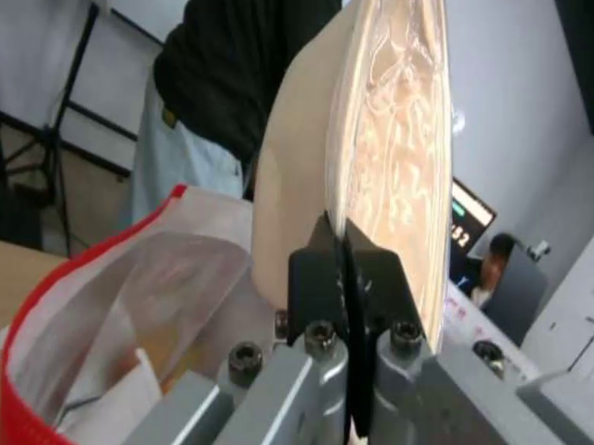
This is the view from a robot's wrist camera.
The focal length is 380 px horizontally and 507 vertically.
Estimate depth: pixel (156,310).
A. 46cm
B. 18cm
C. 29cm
C.

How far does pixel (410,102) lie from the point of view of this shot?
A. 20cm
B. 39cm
A.

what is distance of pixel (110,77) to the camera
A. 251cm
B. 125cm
A.

